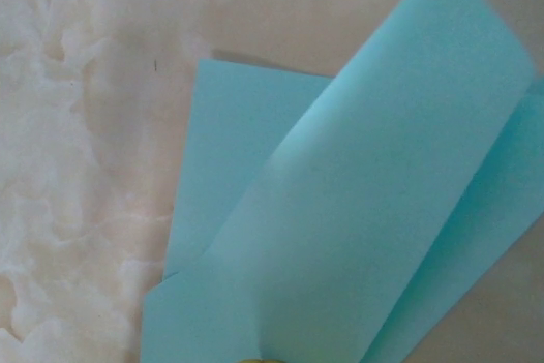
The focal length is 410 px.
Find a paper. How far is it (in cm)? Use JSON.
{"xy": [304, 271], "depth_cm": 8.4}
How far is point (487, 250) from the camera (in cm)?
6.7
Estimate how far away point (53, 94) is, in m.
0.14
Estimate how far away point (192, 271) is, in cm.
10.5
